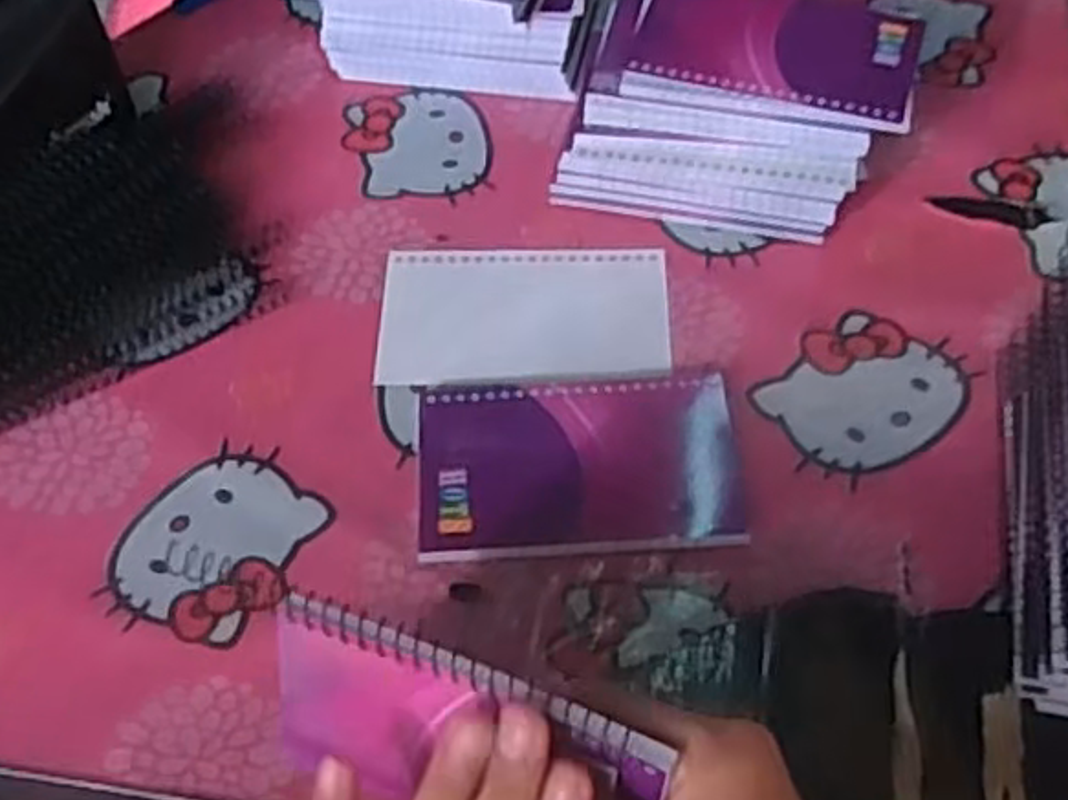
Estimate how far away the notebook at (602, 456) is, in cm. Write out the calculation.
Endpoints: (417, 477), (740, 456)
Real span ~ 13.3 cm
Apparent span = sqrt((740 - 417)**2 + (477 - 456)**2) = 324 px
Focal length ~ 1190 px
Distance from the camera = focal length * real span / apparent span = 1190 * 13.3 / 324 = 48.8 cm
